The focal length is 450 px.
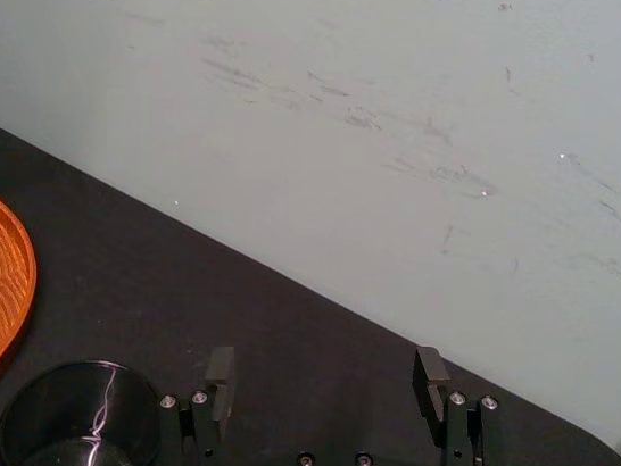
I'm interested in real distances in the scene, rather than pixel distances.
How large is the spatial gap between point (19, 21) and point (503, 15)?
45.1 centimetres

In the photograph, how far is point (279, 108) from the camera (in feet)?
1.288

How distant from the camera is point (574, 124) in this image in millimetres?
329

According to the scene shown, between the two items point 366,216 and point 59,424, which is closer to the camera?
point 59,424

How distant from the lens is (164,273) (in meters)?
0.383

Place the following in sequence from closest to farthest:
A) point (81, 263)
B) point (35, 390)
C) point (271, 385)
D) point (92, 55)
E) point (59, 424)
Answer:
point (35, 390) < point (59, 424) < point (271, 385) < point (81, 263) < point (92, 55)

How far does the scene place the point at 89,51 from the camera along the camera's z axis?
43.0 cm

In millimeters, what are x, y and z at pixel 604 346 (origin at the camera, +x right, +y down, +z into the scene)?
(250, 96, 379)

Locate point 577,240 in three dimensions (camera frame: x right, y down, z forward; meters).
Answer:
(0.214, 0.006, 0.356)

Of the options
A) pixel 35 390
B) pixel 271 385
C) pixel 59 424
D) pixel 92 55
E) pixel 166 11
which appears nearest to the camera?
pixel 35 390

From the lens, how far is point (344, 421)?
316 mm

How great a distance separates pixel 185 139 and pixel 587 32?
1.117ft

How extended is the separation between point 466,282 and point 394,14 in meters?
0.232

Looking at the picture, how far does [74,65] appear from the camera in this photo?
0.440m

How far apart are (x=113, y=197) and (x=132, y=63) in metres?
0.135

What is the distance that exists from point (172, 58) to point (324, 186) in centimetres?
18.3

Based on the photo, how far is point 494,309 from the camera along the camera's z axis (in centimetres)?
39.8

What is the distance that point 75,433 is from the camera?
0.232 meters

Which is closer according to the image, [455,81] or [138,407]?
[138,407]

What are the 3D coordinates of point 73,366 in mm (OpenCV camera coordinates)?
(-112, 63, 210)

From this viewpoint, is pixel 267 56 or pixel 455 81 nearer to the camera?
pixel 455 81

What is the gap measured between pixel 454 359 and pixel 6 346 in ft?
1.179

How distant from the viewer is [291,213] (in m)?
0.425
